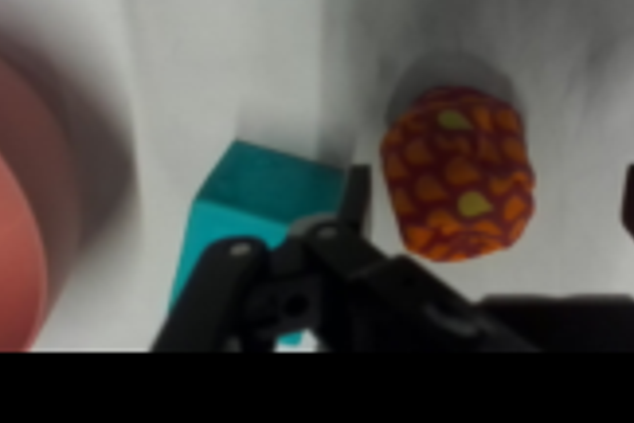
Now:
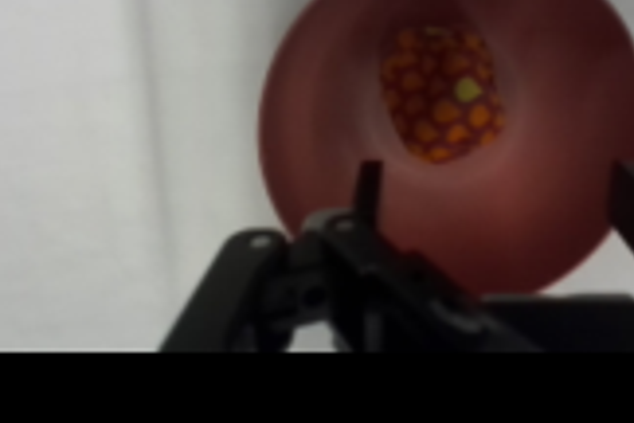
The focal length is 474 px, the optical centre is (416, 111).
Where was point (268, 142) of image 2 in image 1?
out of view
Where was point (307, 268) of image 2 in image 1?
on the gripper
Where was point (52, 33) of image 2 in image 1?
out of view
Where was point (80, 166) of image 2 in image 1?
out of view
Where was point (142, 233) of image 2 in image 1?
out of view
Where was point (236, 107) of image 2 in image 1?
out of view
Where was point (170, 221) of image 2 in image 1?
out of view
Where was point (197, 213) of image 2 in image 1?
out of view
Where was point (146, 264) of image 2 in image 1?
out of view
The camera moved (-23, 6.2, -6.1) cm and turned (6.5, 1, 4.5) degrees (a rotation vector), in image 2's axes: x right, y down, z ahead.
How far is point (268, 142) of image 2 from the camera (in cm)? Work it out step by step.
In image 1: out of view, so can't triangulate
Estimated depth ≈ 21.3 cm
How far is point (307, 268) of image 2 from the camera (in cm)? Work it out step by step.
In image 1: it moves with the camera, so can't triangulate
Estimated depth ≈ 10.5 cm
